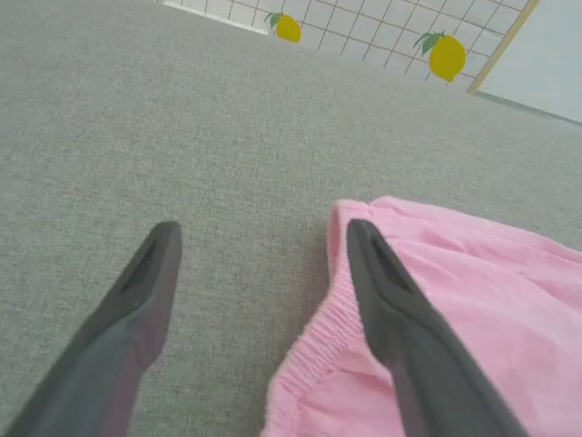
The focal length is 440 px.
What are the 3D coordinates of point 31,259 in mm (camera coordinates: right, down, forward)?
(-115, 18, 181)

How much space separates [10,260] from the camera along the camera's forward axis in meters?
0.178

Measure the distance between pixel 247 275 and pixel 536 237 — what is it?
0.596 ft

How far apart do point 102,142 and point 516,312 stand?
0.240 metres

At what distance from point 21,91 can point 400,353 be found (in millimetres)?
267

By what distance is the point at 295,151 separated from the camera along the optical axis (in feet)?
0.922

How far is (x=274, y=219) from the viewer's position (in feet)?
0.782

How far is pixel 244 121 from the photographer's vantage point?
11.30 inches

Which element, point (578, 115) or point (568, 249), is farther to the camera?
point (578, 115)

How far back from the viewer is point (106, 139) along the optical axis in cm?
24.0

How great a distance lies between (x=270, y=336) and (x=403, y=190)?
0.469 ft

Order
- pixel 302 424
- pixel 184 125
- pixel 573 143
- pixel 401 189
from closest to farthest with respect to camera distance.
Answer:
pixel 302 424 → pixel 184 125 → pixel 401 189 → pixel 573 143

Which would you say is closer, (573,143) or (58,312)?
(58,312)

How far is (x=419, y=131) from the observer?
0.347 metres

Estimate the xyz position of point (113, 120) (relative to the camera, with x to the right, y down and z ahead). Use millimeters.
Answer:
(-108, -60, 251)

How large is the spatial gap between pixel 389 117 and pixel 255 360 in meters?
0.235

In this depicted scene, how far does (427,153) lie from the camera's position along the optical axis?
1.082 feet

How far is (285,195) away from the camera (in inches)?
9.91

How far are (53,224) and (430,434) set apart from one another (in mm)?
186

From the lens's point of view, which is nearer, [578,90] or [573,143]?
[573,143]

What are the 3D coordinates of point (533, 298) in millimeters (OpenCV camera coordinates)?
(130, 43, 247)

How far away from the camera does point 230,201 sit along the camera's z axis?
23.7 centimetres

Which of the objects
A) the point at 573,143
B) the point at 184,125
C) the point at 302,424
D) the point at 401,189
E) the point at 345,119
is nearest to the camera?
the point at 302,424
